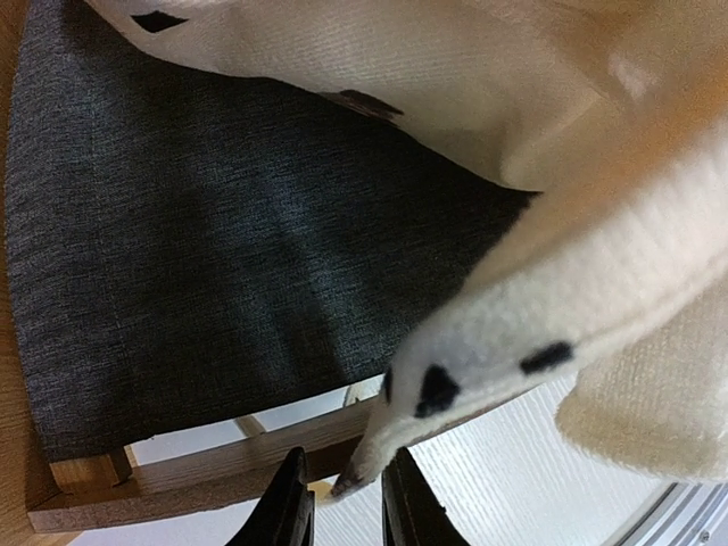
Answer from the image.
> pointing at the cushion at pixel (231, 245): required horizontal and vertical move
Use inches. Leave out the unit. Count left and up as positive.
1.8, 1.3
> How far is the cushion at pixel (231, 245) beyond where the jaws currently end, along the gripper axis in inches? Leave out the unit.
2.8
